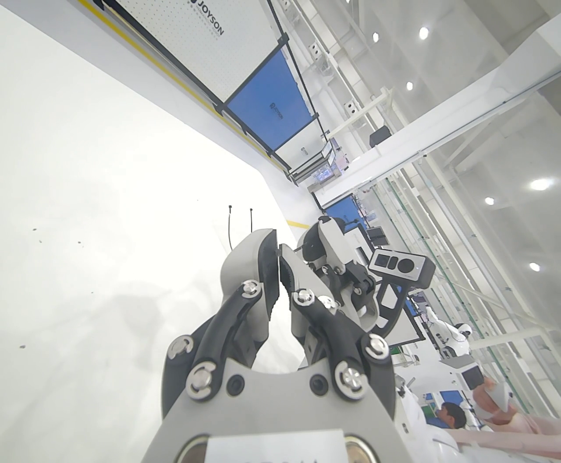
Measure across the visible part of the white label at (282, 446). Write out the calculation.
Physical size ≈ 3.3 cm
Edge pixels: (207, 446), (344, 446)
Size in the image = 344 − 207 = 137 px
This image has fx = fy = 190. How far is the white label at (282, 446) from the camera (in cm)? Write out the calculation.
Depth = focal length × physical size / size in the image = 190 × 3.3 / 137 = 4.6 cm
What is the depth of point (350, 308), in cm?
17.8
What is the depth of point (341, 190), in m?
3.19
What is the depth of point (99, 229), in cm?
19.8
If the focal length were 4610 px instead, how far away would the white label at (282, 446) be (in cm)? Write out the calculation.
Depth = focal length × physical size / size in the image = 4610 × 3.3 / 137 = 111.0 cm
